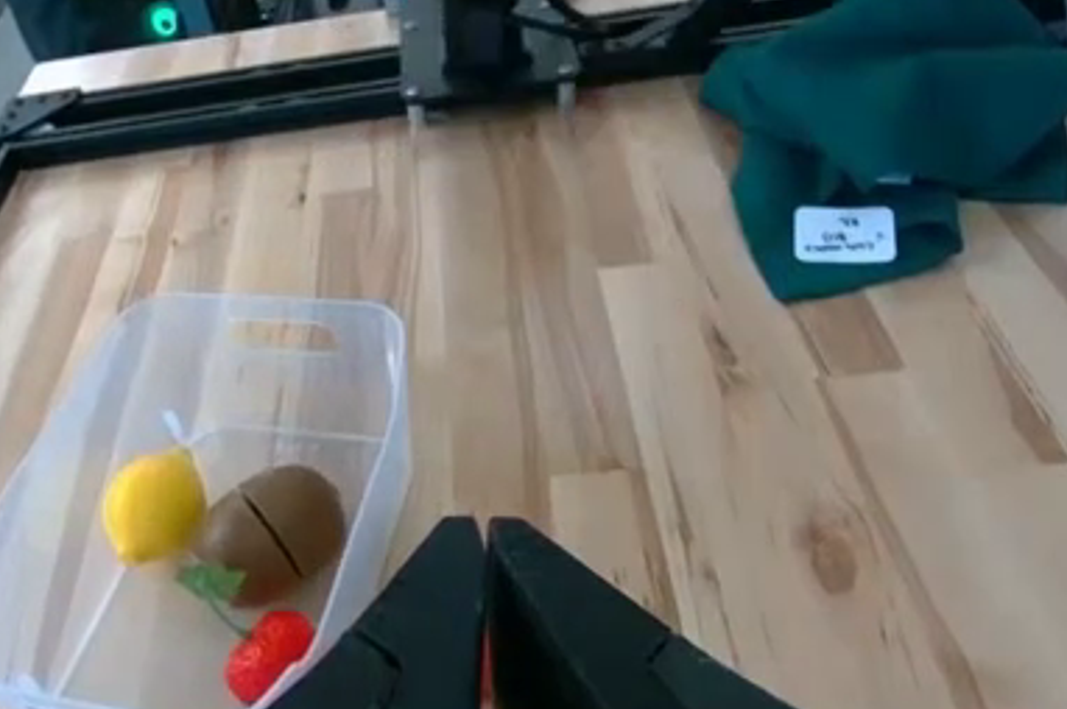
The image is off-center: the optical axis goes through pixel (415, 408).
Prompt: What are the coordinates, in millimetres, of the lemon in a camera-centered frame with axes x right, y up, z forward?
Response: (-118, -43, 416)

